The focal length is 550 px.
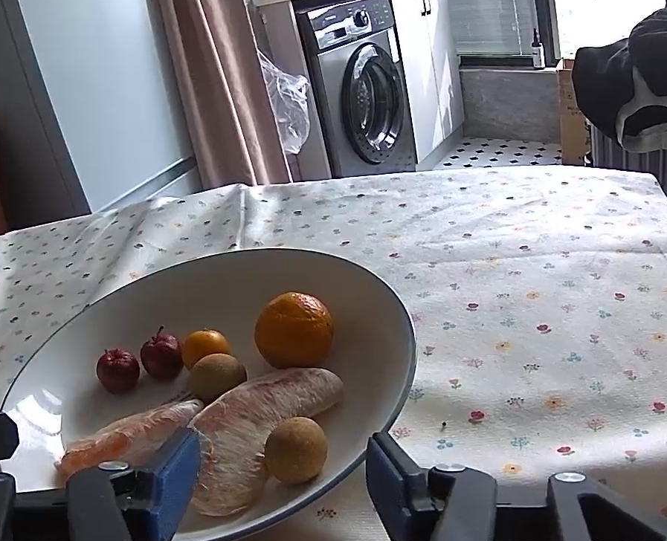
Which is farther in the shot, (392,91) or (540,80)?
(540,80)

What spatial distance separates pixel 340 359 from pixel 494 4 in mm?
2736

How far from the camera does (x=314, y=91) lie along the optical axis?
1.63 m

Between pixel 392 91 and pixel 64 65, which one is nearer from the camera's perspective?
pixel 64 65

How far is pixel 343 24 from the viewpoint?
168.6cm

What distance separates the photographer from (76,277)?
43.6cm

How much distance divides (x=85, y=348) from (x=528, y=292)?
0.848 ft

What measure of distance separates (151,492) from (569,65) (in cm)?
245.9

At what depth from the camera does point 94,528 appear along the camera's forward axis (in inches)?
2.68

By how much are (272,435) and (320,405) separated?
0.04 m

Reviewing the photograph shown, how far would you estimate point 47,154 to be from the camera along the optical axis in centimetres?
98.2

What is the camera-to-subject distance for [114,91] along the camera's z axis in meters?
1.04

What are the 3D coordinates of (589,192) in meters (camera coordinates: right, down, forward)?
(0.209, -0.066, 0.417)

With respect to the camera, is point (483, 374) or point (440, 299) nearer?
point (483, 374)

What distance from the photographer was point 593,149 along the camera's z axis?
3.692 ft

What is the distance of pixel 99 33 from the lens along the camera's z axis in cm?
98.6

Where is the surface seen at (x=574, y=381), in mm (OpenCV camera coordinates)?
(115, 51, 242)
